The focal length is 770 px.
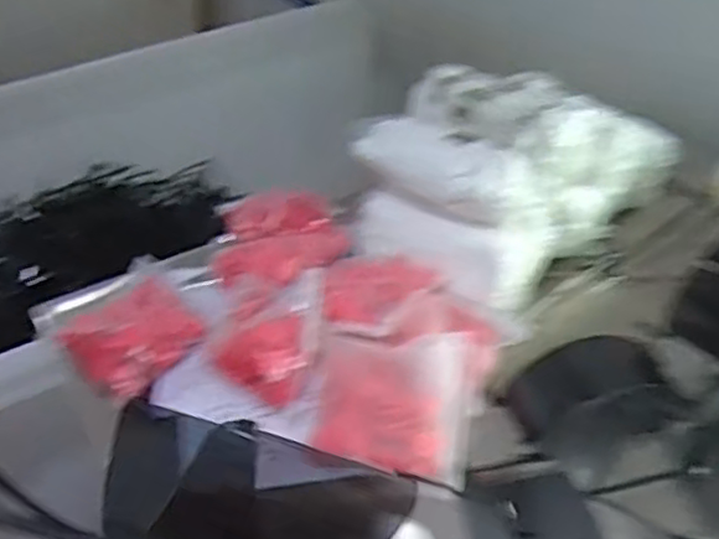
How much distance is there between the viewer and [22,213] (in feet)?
4.65

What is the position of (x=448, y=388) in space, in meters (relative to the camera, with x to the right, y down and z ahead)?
(0.075, 0.101, 0.661)

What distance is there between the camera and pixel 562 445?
63.7 cm

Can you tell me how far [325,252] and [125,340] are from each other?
243 mm

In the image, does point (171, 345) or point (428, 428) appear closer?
point (428, 428)

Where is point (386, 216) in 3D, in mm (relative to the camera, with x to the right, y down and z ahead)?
(28, -56, 825)

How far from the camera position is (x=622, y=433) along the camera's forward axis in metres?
0.65

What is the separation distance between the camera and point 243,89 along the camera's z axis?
1.73 metres

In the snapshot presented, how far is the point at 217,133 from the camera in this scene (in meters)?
1.71

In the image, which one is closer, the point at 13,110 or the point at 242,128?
the point at 13,110

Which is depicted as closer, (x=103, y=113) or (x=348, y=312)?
(x=348, y=312)

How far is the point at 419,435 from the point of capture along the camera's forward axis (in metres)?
0.64

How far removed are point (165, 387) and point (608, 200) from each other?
0.50 metres

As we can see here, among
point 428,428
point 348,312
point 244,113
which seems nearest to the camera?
point 428,428

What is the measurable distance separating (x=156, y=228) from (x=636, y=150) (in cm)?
94.7

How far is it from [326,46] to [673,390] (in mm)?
1374

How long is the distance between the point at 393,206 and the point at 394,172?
35mm

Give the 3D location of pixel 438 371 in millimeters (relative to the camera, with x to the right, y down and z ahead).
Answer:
(68, 88, 669)

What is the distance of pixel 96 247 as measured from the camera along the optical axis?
1.40 m

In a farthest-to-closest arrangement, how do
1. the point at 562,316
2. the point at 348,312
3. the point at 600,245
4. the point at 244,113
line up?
the point at 244,113 > the point at 600,245 > the point at 562,316 > the point at 348,312

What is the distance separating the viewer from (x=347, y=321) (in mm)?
710

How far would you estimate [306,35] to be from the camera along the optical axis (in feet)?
5.93

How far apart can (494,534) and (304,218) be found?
39.9 centimetres
